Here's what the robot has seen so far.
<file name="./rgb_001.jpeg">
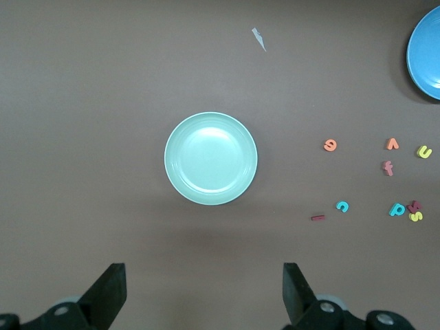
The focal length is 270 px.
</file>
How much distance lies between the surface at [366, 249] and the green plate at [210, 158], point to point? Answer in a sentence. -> The estimated distance from the green plate at [210, 158] to the surface at [366, 249] is 411 mm.
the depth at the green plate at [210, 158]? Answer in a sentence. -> Relative to the camera, the green plate at [210, 158] sits at a depth of 581 mm.
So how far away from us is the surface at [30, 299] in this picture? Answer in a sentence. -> The distance from the camera to the surface at [30, 299] is 631 mm.
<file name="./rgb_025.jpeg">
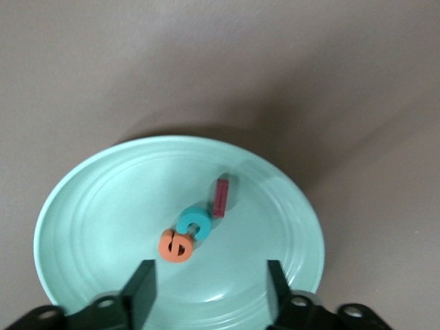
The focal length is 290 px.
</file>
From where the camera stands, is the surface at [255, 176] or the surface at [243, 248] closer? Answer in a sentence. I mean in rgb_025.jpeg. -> Out of the surface at [255, 176] and the surface at [243, 248], closest to the camera is the surface at [255, 176].
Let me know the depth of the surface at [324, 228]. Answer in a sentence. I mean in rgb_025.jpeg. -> The camera is separated from the surface at [324, 228] by 220 mm.
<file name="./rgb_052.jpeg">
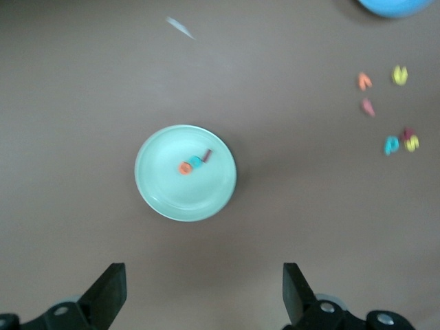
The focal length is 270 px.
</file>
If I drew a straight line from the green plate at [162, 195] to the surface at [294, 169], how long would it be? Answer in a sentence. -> The 3D distance between the green plate at [162, 195] and the surface at [294, 169] comes to 282 mm.
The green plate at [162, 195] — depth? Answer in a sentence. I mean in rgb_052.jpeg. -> The scene depth at the green plate at [162, 195] is 550 mm.
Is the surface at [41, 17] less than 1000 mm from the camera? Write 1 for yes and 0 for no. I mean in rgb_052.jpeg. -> 1
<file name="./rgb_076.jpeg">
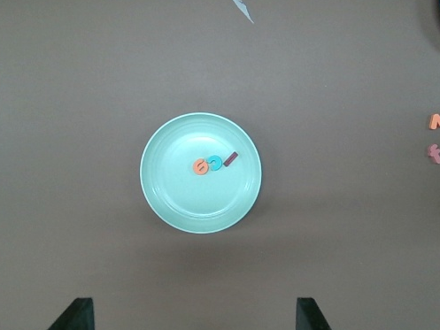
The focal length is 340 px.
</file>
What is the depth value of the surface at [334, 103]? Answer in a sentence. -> From where the picture was taken, the surface at [334, 103] is about 568 mm away.
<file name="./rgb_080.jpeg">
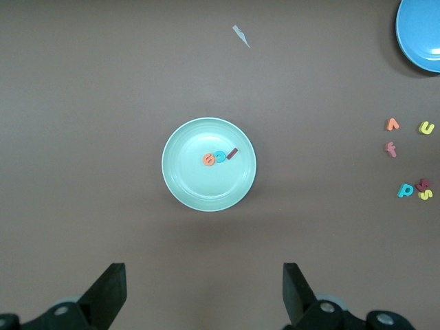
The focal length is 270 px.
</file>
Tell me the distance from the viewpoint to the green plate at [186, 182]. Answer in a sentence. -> From where the picture was taken, the green plate at [186, 182] is about 578 mm away.
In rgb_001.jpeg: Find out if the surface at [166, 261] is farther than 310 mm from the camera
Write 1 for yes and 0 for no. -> 1
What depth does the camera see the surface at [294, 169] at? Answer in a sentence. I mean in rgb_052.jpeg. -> The scene depth at the surface at [294, 169] is 561 mm.
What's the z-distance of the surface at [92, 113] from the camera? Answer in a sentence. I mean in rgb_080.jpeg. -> The distance between the lens and the surface at [92, 113] is 572 mm.
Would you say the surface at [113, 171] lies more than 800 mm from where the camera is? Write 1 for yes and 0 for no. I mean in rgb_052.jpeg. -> 0
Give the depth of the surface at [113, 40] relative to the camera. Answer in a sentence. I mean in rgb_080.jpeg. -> The surface at [113, 40] has a depth from the camera of 552 mm.
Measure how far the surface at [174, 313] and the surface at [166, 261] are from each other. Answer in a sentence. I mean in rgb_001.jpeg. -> The surface at [166, 261] lies at a distance from the surface at [174, 313] of about 129 mm.
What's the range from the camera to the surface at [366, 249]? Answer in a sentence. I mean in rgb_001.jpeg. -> The range from the camera to the surface at [366, 249] is 605 mm.
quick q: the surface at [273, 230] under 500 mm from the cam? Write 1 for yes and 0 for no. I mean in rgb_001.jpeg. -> 0
